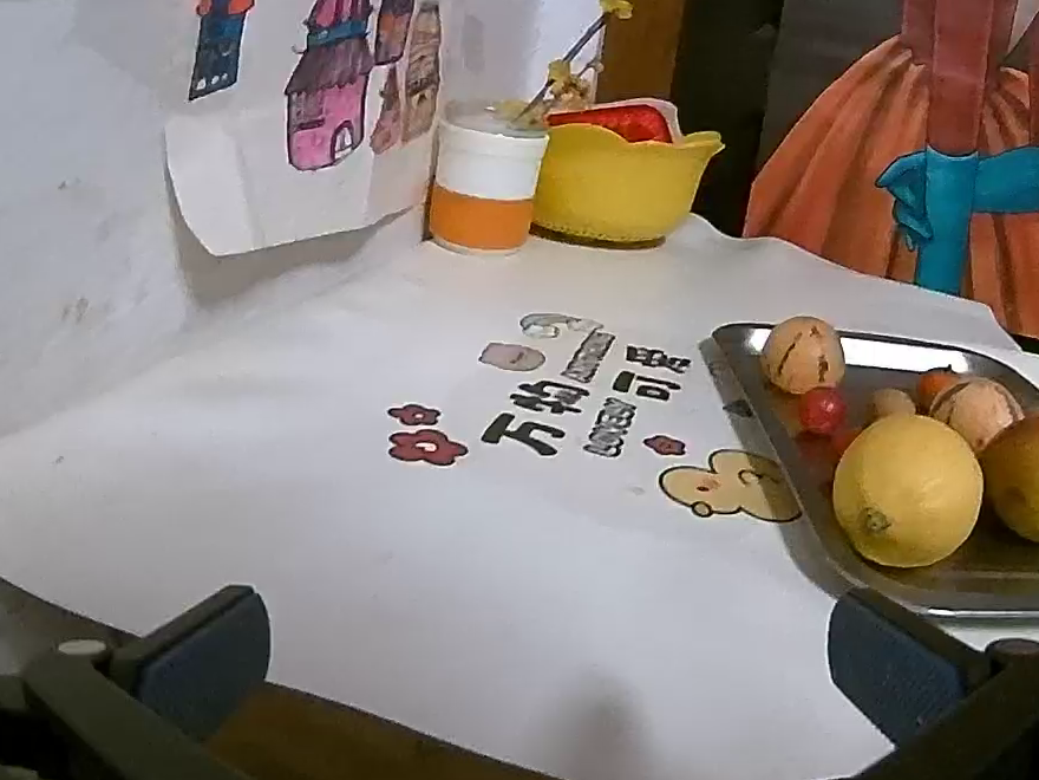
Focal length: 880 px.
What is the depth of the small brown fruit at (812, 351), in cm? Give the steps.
Physical span ≈ 4.4 cm
Opposite edges: (762, 364), (841, 344)
Span in pixels = sqrt((841 - 762)^2 + (364 - 344)^2) = 81 px
Depth = focal length * physical span / span in pixels = 880 * 4.4 / 81 = 47.8 cm
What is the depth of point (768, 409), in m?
0.398
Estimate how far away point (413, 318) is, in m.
0.487
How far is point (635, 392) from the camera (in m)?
0.432
